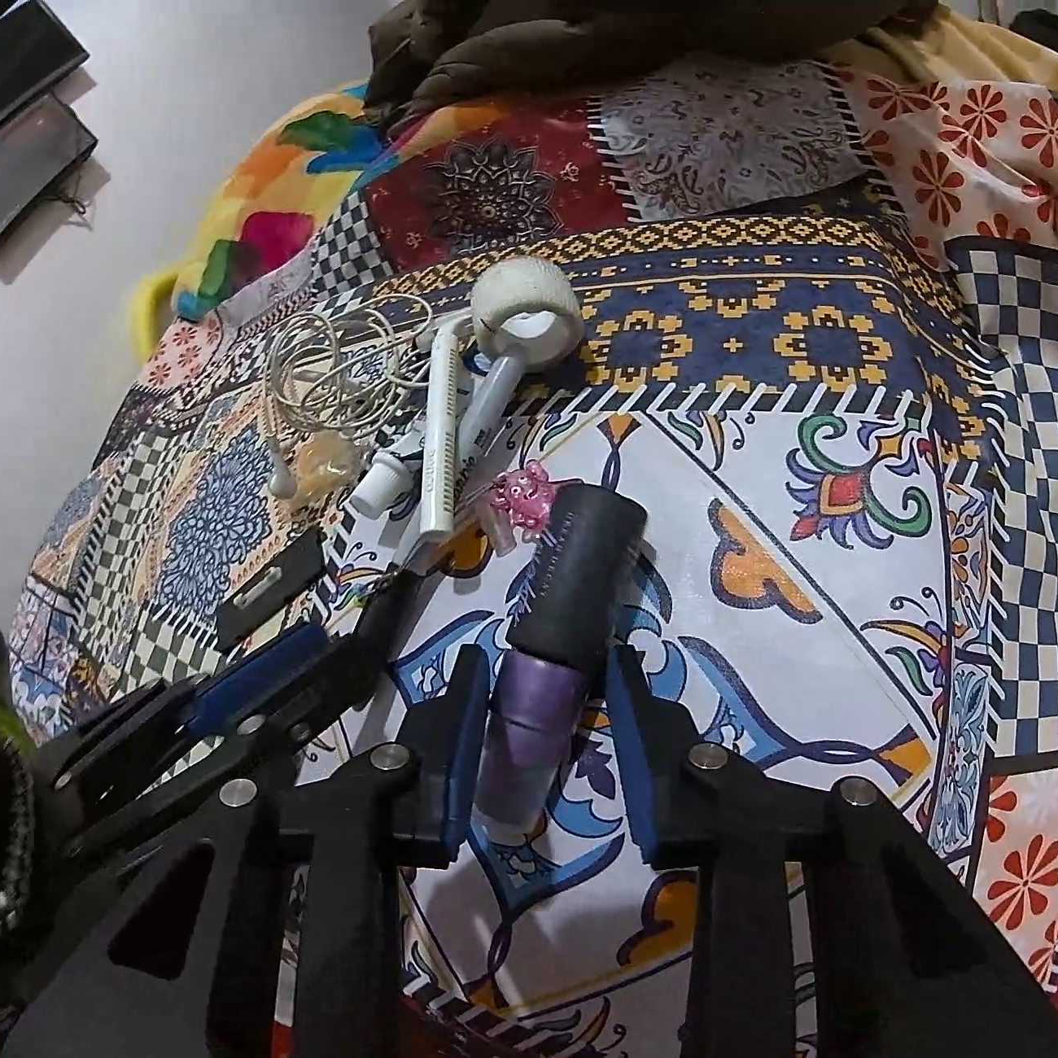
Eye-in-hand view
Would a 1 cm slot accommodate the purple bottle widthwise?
No.
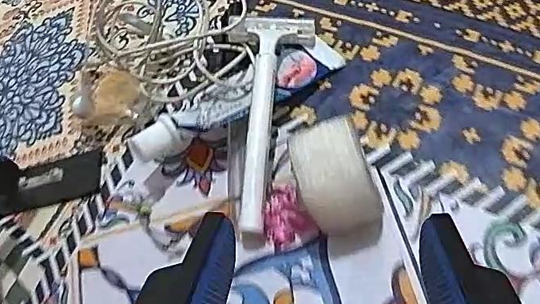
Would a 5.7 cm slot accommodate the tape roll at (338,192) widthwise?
Yes.
